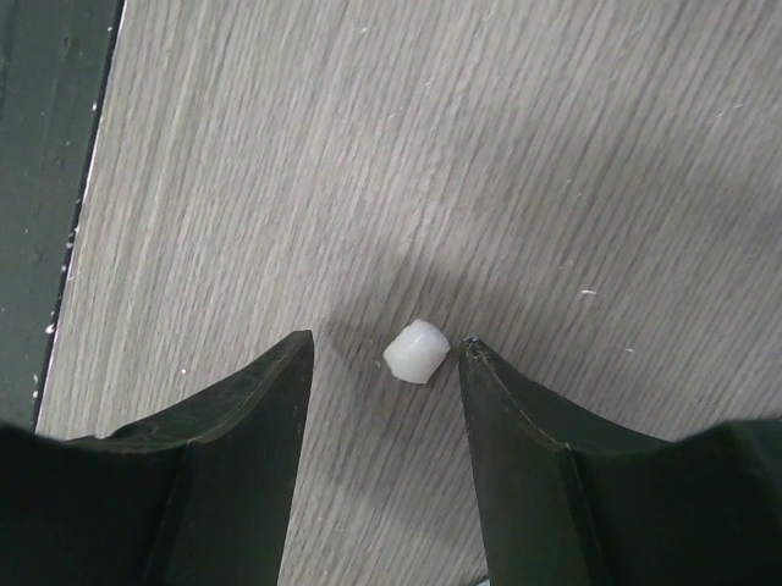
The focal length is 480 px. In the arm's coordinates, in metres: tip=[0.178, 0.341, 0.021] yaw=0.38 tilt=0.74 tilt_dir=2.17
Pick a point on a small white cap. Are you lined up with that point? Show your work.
Small white cap: at (419, 348)
Going straight down, the gripper lands at: (386, 347)
Gap right in the image ≈ 0.012 m
Gap up in the image ≈ 0.002 m
Image right, in the arm's axes = (cos(yaw), sin(yaw)) = (cos(0.38), sin(0.38)) = (0.929, 0.371)
Image up, in the arm's axes = (-sin(yaw), cos(yaw)) = (-0.371, 0.929)
Move = gap right × image right + gap up × image up = 0.012 × (0.929, 0.371) + 0.002 × (-0.371, 0.929) = (0.010, 0.006) m
Goal = tip + move = (0.178, 0.341) + (0.010, 0.006) = (0.188, 0.347) m
Length of the move = √(0.010² + 0.006²) = 0.012 m
Lined up (within 0.02 m)? 0.012 < 0.02, so yes
